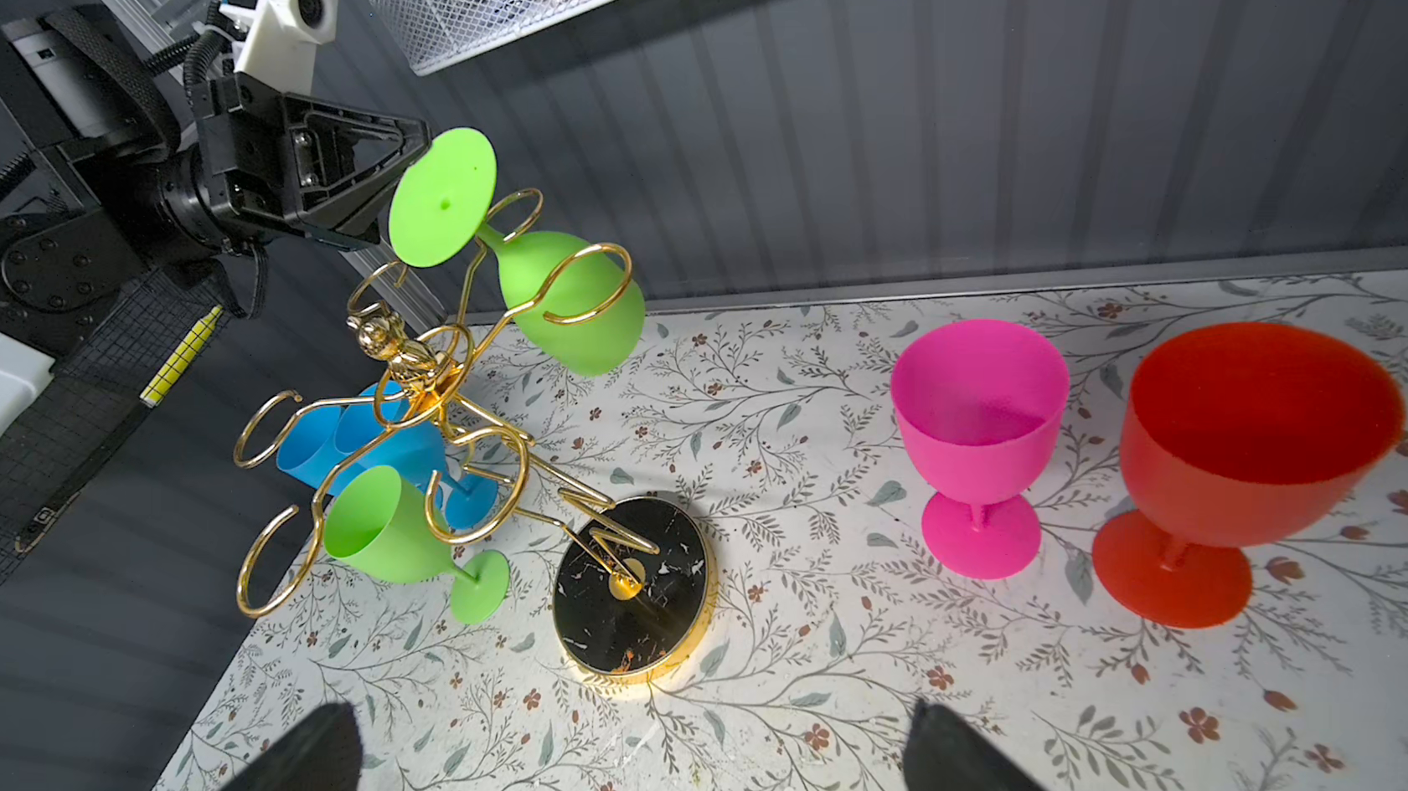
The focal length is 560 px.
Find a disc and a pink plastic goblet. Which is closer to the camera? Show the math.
Disc: at (626, 639), depth ≈ 47.0 cm
Pink plastic goblet: at (983, 377), depth ≈ 34.5 cm
Compare the depths: 34.5 < 47.0
Closer to the camera: pink plastic goblet
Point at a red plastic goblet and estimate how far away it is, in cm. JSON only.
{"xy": [1262, 412], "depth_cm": 27.6}
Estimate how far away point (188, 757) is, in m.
0.64
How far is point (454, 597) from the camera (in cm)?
60.3
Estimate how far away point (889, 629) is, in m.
0.41
